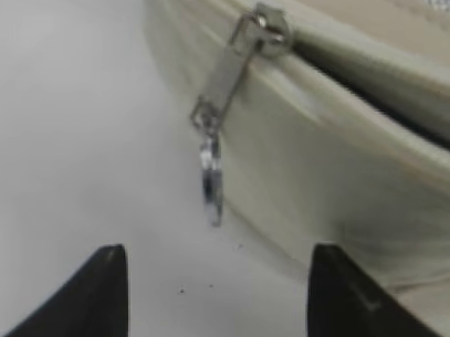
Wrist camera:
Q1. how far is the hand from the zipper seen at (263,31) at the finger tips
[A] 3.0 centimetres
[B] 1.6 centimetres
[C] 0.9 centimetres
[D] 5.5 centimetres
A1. [D]

